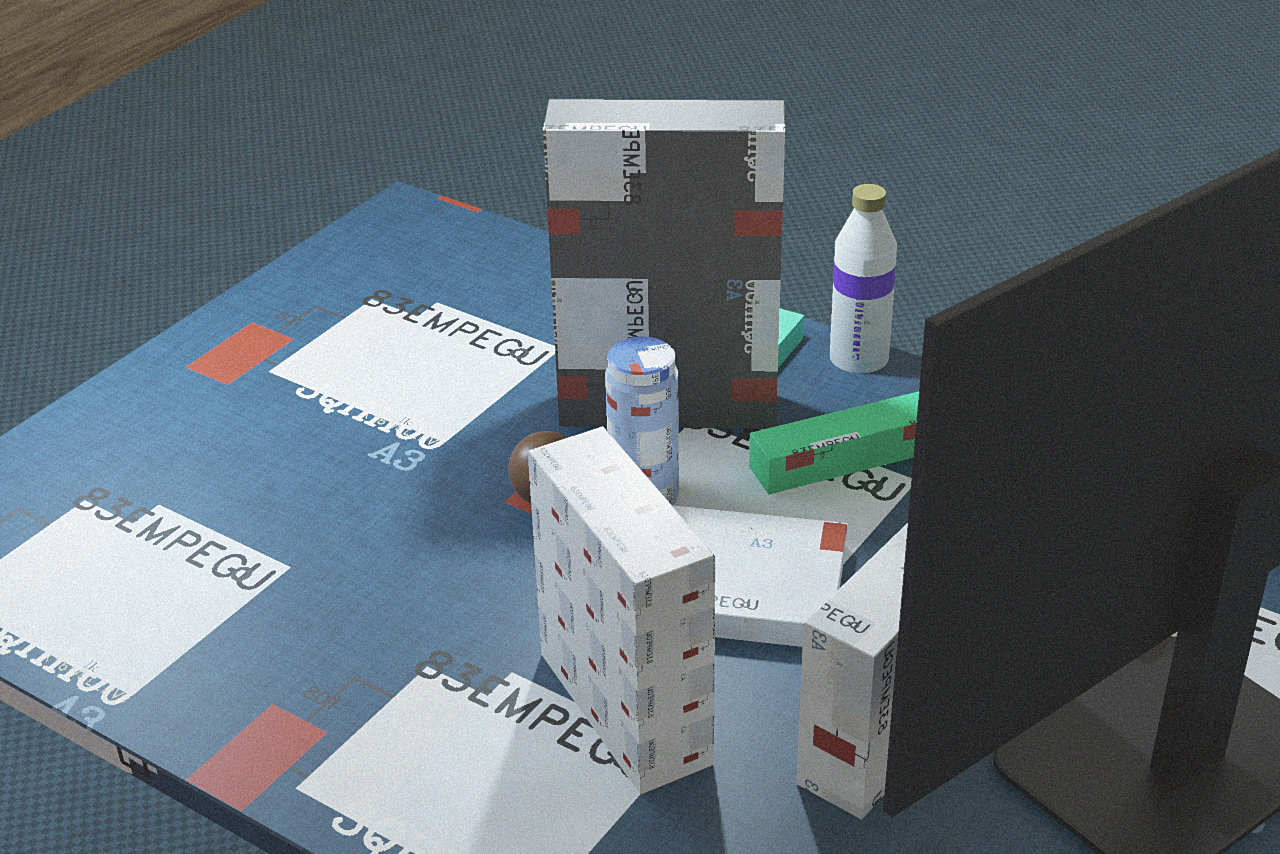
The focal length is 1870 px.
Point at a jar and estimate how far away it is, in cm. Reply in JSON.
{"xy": [645, 408], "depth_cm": 155.9}
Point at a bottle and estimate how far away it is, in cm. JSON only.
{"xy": [863, 285], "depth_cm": 174.5}
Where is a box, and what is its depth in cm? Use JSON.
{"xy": [834, 444], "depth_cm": 164.9}
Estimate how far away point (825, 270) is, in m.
3.317
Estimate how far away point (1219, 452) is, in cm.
120.5
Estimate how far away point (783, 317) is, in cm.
183.5
